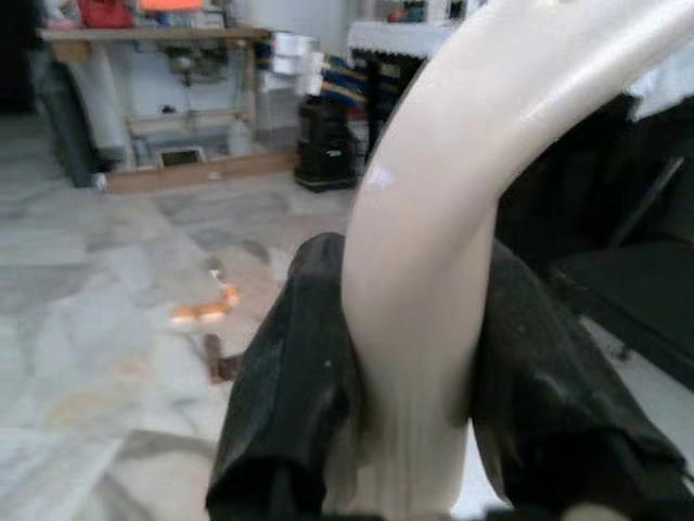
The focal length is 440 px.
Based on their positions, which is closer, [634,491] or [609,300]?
[634,491]

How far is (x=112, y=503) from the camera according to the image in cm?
79.9

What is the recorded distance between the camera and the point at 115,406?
96.3cm

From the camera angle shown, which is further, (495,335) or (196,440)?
(196,440)

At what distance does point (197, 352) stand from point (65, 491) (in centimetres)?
38.4

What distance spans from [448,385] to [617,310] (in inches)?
33.24

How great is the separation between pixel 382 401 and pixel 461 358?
0.014 meters

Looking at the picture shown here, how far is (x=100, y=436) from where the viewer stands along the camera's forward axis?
0.902 metres

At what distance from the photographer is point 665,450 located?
6.8 centimetres

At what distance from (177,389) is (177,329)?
22.2 centimetres

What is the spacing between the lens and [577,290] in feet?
2.670

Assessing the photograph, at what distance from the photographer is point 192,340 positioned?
1.154m

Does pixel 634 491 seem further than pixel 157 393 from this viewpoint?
No

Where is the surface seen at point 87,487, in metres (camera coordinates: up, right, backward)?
(-0.439, -0.483, -0.819)

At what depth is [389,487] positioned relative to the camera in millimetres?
76

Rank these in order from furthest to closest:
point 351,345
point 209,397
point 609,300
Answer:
point 209,397 → point 609,300 → point 351,345

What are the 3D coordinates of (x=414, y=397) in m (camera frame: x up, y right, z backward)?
(-0.022, 0.010, -0.066)

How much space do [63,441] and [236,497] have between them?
41.65 inches

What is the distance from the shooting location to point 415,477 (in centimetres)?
7.6

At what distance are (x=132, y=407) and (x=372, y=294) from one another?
3.518 ft

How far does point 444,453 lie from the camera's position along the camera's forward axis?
0.249 feet

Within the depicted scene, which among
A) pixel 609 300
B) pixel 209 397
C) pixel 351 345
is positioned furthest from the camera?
pixel 209 397

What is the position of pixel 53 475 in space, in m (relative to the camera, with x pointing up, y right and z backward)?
(-0.426, -0.557, -0.838)
